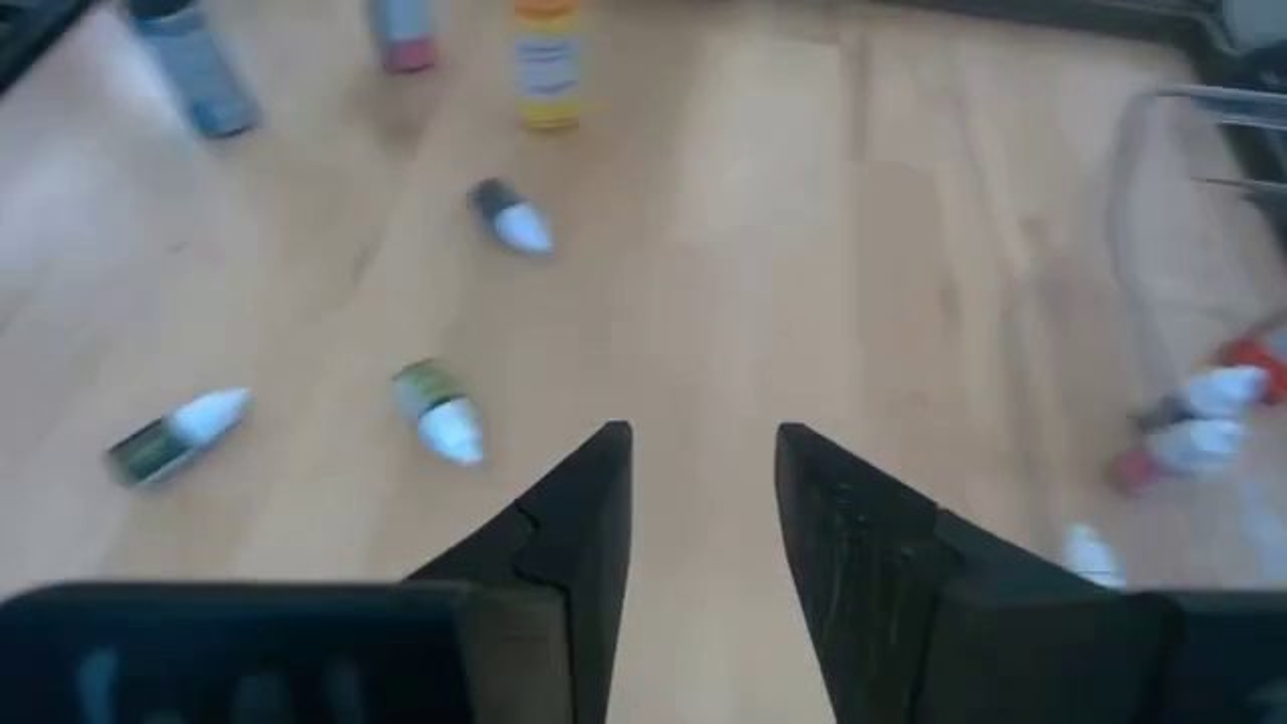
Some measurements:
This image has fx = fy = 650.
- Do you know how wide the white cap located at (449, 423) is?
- approximately 0.8 inches
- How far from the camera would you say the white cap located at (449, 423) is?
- approximately 9.8 inches
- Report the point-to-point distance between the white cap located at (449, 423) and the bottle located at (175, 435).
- approximately 4.0 inches
